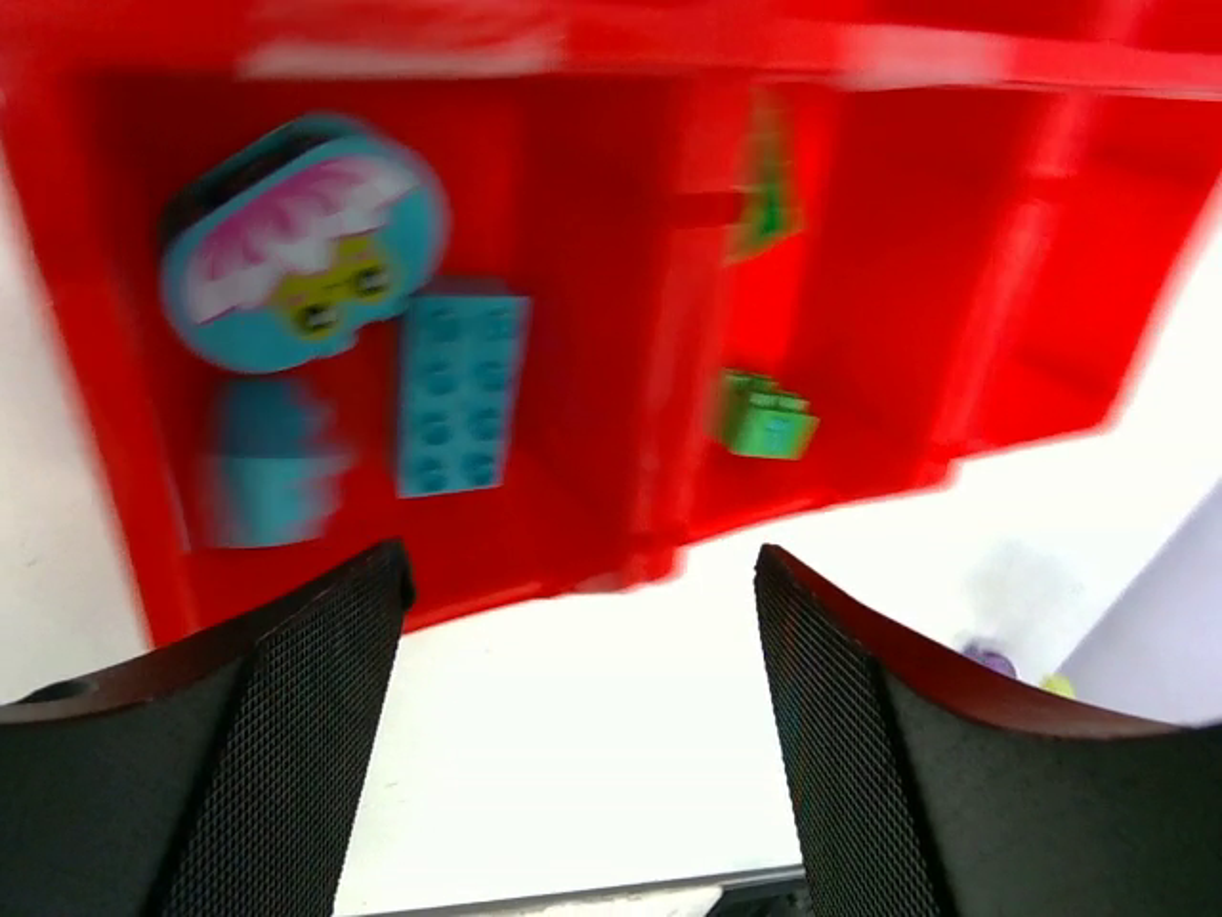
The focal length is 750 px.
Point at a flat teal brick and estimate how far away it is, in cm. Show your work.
Position in the image: (459, 392)
Edges: (397, 392), (513, 396)
Span in the image = √((513 - 397)² + (396 - 392)²) = 116 px
Physical span ≈ 3.5 cm
Distance from the camera = focal length × physical span / span in the image = 750 × 3.5 / 116 = 22.6 cm
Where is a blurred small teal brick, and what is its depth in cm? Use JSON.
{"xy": [268, 478], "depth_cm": 18.8}
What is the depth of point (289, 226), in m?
0.165
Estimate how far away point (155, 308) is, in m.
0.158
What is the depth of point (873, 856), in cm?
8.3
